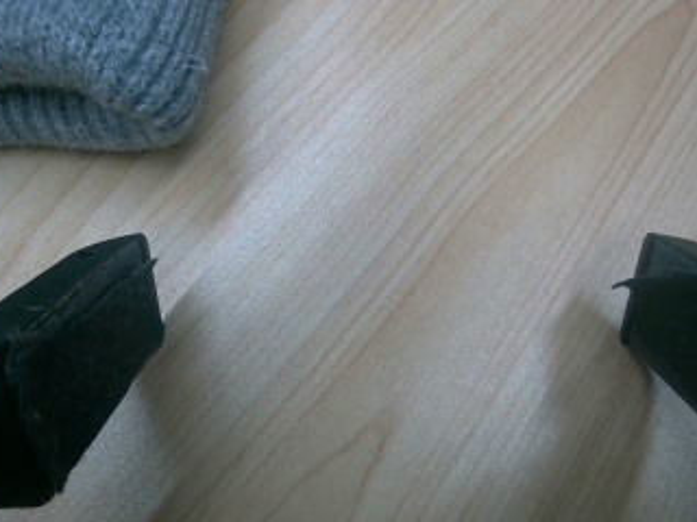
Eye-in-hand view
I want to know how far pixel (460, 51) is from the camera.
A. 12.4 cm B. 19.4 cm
A
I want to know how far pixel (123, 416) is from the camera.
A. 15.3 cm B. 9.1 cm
B
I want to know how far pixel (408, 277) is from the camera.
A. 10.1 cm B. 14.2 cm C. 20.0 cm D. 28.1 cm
A
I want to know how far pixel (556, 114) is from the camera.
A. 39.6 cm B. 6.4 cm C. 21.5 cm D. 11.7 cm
D
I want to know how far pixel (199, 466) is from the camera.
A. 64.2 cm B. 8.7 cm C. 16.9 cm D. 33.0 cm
B
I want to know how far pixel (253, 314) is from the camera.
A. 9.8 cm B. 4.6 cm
A
